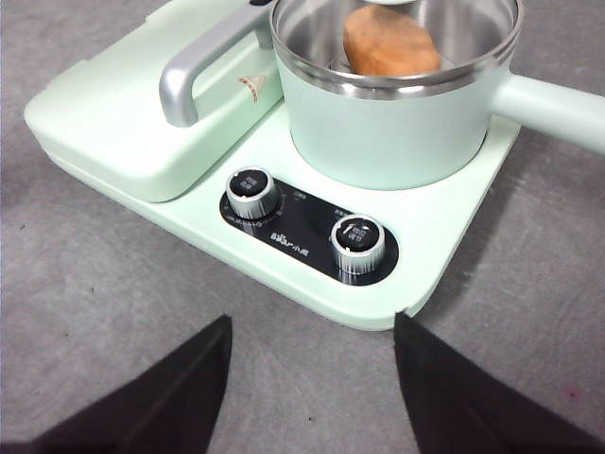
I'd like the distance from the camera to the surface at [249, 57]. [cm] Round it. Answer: About 35 cm.
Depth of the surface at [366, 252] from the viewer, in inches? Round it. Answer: About 10 in.
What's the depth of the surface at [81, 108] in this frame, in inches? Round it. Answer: About 13 in.
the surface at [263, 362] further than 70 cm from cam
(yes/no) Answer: No.
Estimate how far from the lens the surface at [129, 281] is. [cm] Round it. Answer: About 34 cm.
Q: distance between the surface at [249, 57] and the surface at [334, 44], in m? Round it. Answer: About 0.07 m.
